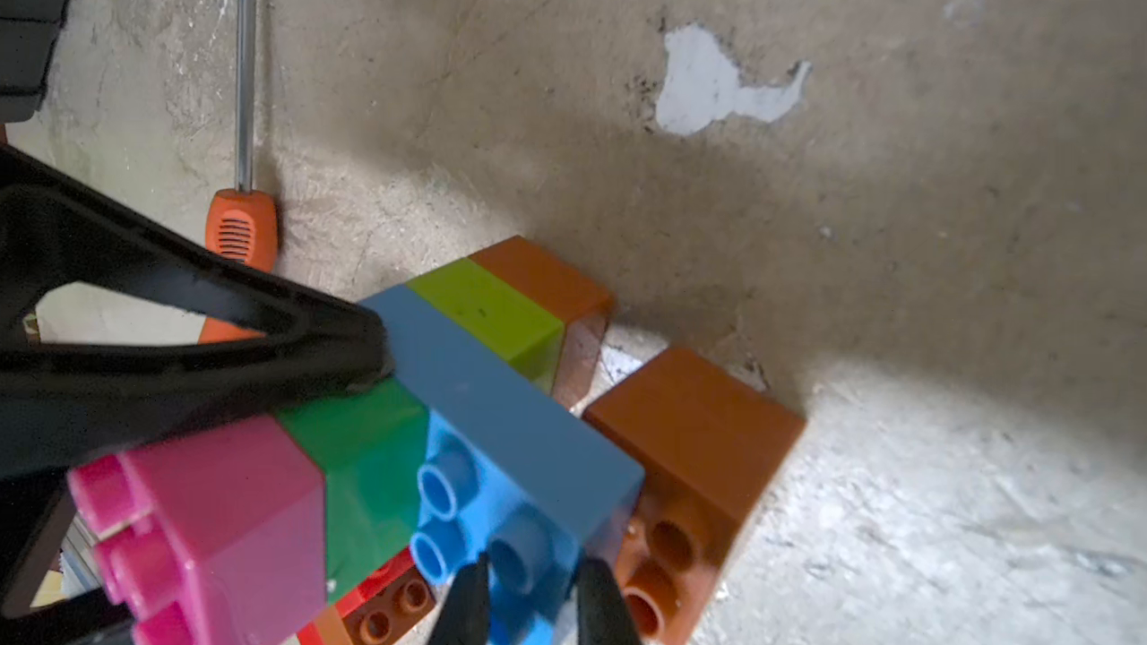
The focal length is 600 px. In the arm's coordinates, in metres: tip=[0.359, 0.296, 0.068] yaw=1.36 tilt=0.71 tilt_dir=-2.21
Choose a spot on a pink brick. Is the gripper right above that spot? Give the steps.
Pink brick: pixel (229, 533)
Where the gripper would land: (531, 595)
Offset right in the picture ≈ -0.024 m
Offset up in the picture ≈ 0.017 m
Picture right, in the arm's axes = (cos(yaw), sin(yaw)) = (cos(1.36), sin(1.36)) = (0.209, 0.978)
Picture up, in the arm's axes = (-sin(yaw), cos(yaw)) = (-0.978, 0.209)
Move = offset right × picture right + offset up × picture up = -0.024 × (0.209, 0.978) + 0.017 × (-0.978, 0.209) = (-0.022, -0.020) m
New position = tip + move = (0.359, 0.296) + (-0.022, -0.020) = (0.337, 0.276) m
Distance to move = √((-0.022)² + (-0.020)²) = 0.030 m
Lined up (within 0.02 m)? 0.030 ≥ 0.02, so no
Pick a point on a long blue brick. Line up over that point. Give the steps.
Long blue brick: pixel (508, 415)
Where the gripper would land: (531, 595)
Offset right in the picture ≈ -0.012 m
Offset up in the picture ≈ 0.022 m
Picture right, in the arm's axes = (cos(yaw), sin(yaw)) = (cos(1.36), sin(1.36)) = (0.209, 0.978)
Picture up, in the arm's axes = (-sin(yaw), cos(yaw)) = (-0.978, 0.209)
Move = offset right × picture right + offset up × picture up = -0.012 × (0.209, 0.978) + 0.022 × (-0.978, 0.209) = (-0.024, -0.007) m
New position = tip + move = (0.359, 0.296) + (-0.024, -0.007) = (0.335, 0.289) m
Distance to move = √((-0.024)² + (-0.007)²) = 0.025 m
Lined up before the move (within 0.02 m)? 0.025 ≥ 0.02, so no
